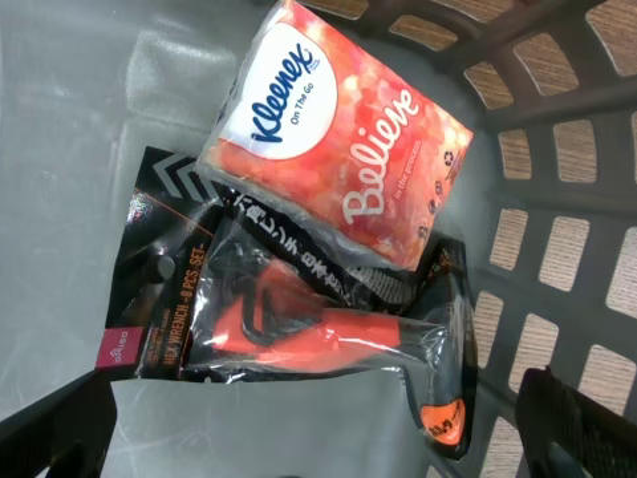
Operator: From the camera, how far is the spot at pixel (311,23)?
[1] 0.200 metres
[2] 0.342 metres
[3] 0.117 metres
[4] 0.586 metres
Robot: 3
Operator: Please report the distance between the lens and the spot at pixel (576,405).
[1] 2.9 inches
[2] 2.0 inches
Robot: 1
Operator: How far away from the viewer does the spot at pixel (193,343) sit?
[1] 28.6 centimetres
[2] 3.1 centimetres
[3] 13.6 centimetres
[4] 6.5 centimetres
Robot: 3
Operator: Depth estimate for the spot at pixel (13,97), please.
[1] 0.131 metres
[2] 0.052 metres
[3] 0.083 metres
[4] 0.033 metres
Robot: 1
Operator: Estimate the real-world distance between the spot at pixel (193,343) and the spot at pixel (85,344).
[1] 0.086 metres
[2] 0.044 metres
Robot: 2
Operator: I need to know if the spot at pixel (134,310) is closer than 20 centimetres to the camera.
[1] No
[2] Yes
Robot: 2
